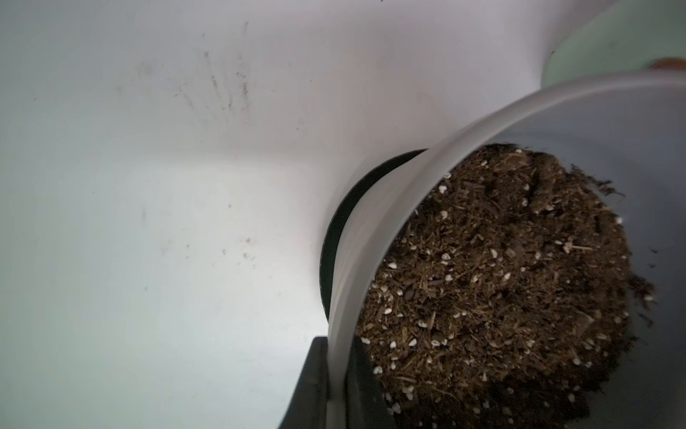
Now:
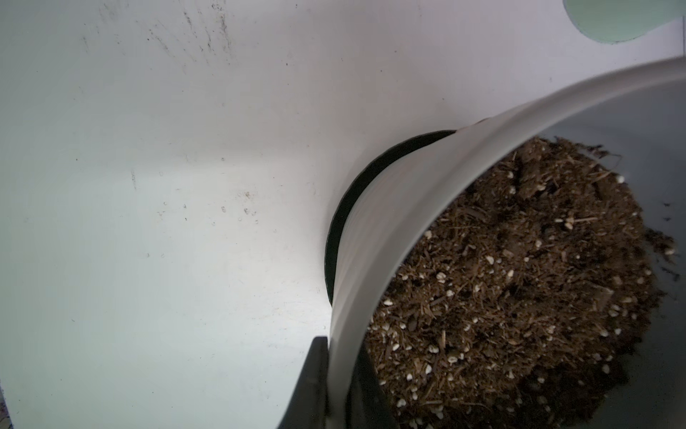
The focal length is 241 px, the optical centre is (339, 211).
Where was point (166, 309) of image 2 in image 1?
[156, 342]
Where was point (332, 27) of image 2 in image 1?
[340, 101]
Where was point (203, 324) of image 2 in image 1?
[190, 360]
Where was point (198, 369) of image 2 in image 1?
[179, 406]
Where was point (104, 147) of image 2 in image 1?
[122, 184]
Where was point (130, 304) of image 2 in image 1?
[122, 333]
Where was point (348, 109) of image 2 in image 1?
[348, 172]
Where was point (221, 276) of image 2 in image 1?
[214, 314]
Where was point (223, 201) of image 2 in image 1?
[225, 243]
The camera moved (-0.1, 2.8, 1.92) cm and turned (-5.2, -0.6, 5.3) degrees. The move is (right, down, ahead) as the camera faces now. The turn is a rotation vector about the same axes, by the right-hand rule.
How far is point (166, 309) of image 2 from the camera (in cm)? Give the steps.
Same point in image 1: (156, 342)
Lens distortion: small, but non-square pixels can throw off triangulation
Depth ≈ 24.5 cm
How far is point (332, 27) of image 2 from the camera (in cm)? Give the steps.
Same point in image 1: (340, 101)
Lens distortion: small, but non-square pixels can throw off triangulation
Depth ≈ 21.3 cm
